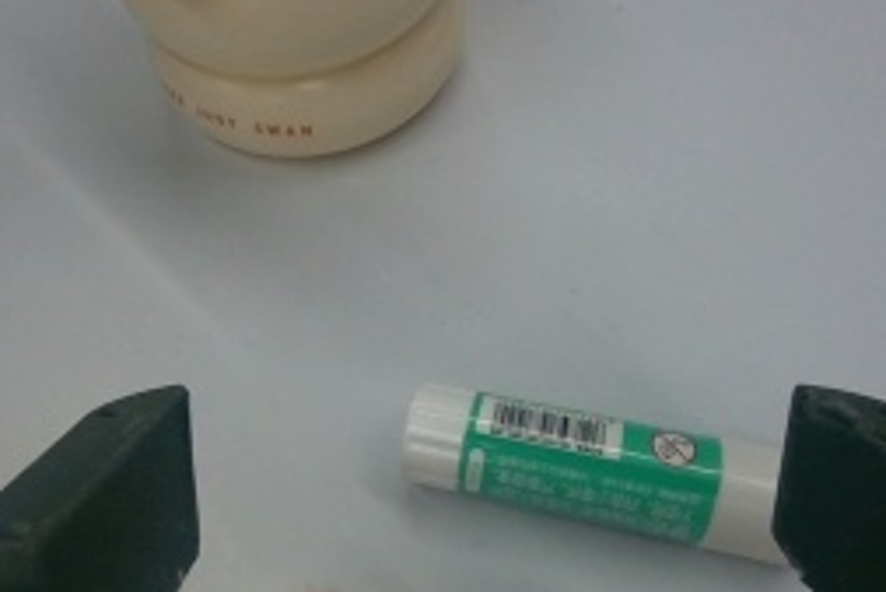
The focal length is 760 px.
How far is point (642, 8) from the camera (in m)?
0.266
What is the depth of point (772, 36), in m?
0.255
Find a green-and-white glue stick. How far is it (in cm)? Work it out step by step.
Pixel: (632, 478)
Edges: (590, 519), (612, 420)
Span in pixels = sqrt((612 - 590)^2 + (519 - 420)^2) = 101 px
Actual span ≈ 2.3 cm
Depth = focal length * actual span / span in pixels = 760 * 2.3 / 101 = 17.3 cm
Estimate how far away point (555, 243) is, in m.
0.223
